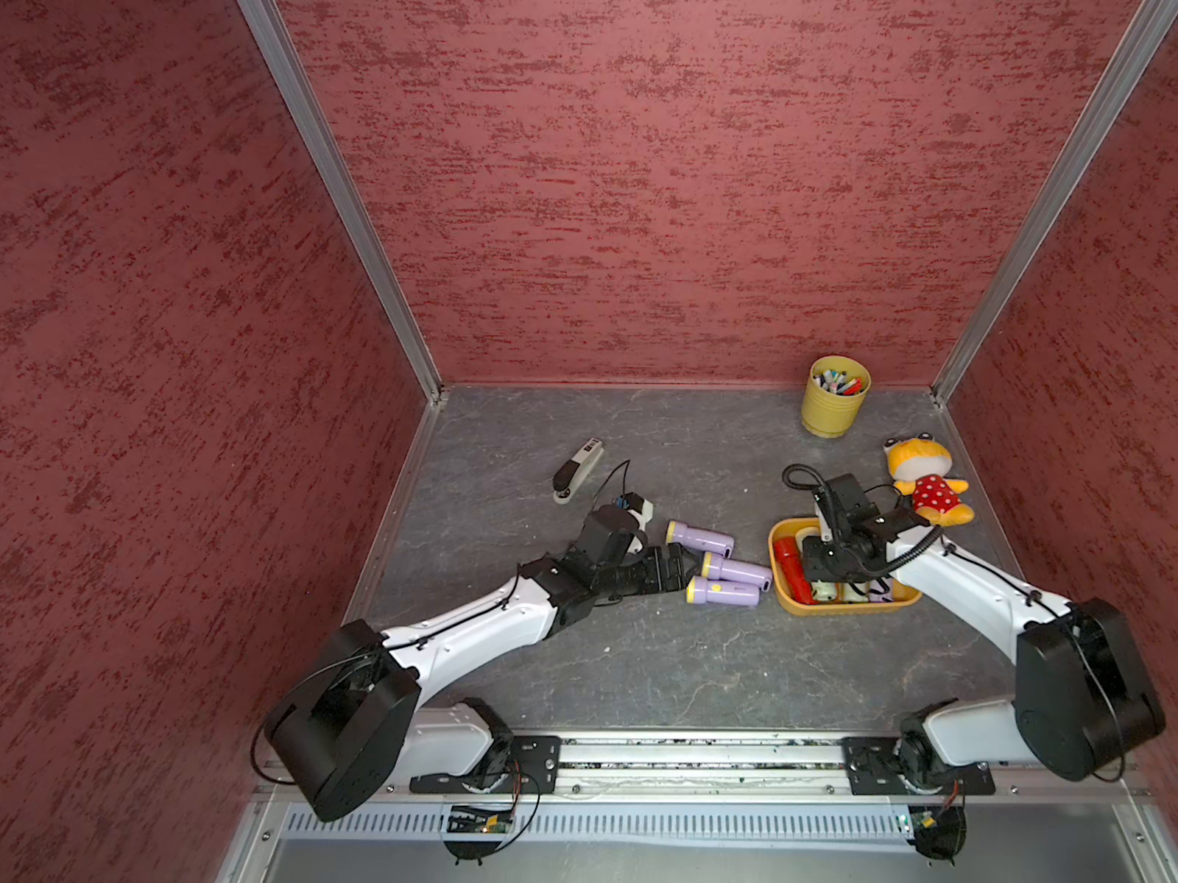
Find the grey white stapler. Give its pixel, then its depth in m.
(588, 456), 1.059 m
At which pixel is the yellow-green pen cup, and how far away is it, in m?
(835, 391), 1.051 m
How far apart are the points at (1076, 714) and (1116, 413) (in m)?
0.567
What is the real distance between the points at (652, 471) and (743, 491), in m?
0.187
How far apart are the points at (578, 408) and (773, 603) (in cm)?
59.0
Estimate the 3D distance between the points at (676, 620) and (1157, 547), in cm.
69.1
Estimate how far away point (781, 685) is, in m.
0.830
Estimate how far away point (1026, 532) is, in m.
0.993
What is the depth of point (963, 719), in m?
0.587
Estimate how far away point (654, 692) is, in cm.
82.1
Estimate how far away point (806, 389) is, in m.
1.077
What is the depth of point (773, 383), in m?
1.271
